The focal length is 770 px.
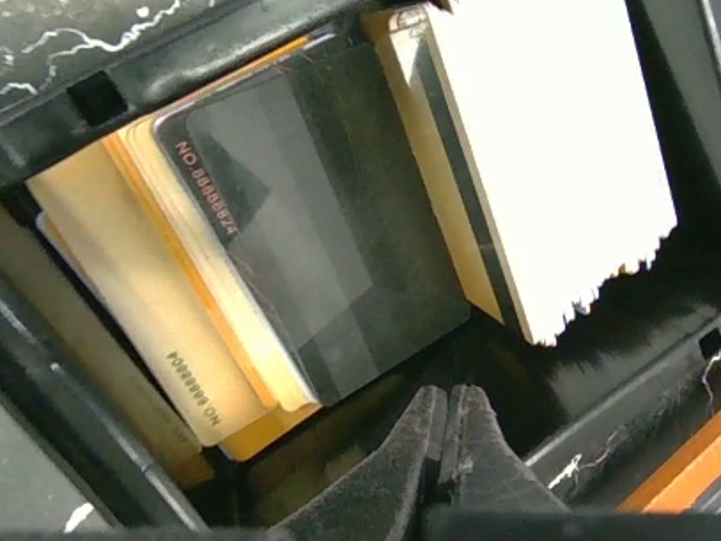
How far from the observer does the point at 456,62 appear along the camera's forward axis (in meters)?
0.17

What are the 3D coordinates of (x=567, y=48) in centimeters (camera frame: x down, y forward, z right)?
(-5.2, 17.8, 4.9)

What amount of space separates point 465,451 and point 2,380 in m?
0.10

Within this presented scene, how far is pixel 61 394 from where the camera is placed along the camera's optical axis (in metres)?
0.17

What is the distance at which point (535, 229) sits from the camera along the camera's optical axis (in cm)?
18.8

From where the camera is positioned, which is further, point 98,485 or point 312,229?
point 312,229

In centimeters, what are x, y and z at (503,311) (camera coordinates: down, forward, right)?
(1.1, 20.6, 3.9)

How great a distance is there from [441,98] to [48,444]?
0.372 feet

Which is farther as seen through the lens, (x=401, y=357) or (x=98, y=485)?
(x=401, y=357)

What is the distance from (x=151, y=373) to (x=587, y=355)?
0.377 ft

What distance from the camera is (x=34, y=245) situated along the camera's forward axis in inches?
7.48

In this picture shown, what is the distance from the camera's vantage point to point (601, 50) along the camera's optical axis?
7.10 inches

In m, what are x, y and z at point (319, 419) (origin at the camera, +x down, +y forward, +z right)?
(0.042, 0.221, -0.011)

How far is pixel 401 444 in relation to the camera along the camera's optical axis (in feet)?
0.36

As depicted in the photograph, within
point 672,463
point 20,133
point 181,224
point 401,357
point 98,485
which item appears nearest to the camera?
point 20,133

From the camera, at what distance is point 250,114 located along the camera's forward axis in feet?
0.65

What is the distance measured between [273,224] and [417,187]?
40mm

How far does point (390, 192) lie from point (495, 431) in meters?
0.11

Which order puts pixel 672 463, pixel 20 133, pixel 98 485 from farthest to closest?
pixel 672 463
pixel 98 485
pixel 20 133

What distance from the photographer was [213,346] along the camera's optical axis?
0.21m

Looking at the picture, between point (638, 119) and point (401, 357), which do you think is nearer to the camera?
point (638, 119)

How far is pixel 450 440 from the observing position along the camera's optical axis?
0.11m

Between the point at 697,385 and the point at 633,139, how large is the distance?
5.39 inches
